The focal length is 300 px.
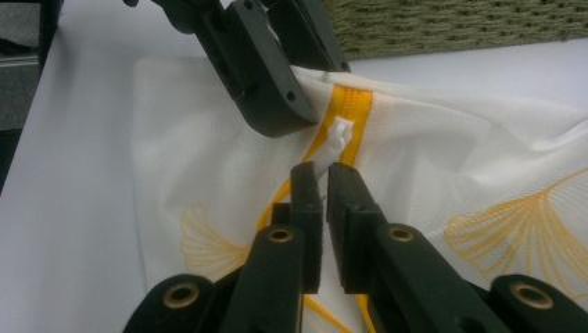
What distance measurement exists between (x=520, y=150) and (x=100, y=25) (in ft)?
1.060

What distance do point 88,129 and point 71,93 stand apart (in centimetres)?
3.6

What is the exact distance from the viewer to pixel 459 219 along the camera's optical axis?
174 millimetres

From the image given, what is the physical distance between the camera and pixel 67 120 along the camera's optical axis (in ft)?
0.611

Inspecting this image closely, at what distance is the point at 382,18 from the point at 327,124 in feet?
0.463

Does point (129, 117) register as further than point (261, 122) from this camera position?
Yes

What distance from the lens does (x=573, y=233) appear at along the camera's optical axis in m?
0.173

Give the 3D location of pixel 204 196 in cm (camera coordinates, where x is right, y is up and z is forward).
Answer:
(-4.8, -1.6, 16.4)

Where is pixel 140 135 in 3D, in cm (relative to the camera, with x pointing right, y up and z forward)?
(-9.2, 1.9, 18.0)

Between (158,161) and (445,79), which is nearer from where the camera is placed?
(158,161)

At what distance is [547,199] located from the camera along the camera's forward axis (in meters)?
0.185

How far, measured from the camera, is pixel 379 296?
2.71 inches

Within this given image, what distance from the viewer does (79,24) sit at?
0.237m

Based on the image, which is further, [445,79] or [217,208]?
[445,79]

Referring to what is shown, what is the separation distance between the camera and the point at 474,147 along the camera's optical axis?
182 millimetres

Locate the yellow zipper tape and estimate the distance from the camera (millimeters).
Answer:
(351, 110), 119 millimeters

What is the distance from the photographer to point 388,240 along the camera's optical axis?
0.069 meters

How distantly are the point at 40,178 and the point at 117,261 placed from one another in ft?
0.229
